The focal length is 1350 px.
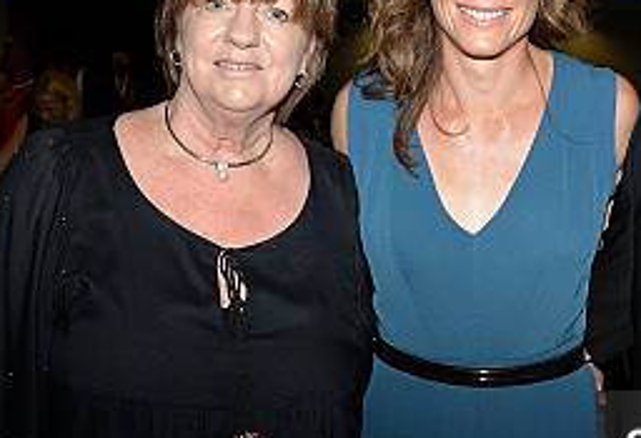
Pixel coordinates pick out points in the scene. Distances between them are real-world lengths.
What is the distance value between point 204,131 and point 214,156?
4cm

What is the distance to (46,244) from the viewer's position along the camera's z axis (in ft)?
6.13

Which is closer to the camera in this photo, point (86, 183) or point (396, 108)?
point (86, 183)

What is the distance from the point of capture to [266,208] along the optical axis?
77.5 inches

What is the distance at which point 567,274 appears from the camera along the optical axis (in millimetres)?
2122

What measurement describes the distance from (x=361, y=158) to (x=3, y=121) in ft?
19.0

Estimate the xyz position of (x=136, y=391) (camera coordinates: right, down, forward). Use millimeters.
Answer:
(-249, 236, 1857)

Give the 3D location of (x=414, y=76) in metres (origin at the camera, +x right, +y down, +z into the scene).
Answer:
(0.16, -0.24, 2.31)

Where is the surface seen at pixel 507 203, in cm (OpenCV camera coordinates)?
(30, -2, 214)

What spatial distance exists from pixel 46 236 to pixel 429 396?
0.65m

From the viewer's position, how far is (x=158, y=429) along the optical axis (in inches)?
73.0

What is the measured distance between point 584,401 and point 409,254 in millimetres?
370

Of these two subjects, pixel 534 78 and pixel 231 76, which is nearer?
pixel 231 76

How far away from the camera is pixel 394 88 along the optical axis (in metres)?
2.31

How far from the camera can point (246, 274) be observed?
1.88m

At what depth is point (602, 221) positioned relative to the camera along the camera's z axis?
2.15 metres

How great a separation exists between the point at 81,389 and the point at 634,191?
867 mm

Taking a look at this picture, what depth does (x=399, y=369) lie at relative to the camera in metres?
2.15

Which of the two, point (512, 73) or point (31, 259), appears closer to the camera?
point (31, 259)

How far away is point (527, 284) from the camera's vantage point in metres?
2.11

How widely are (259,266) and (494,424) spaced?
48cm
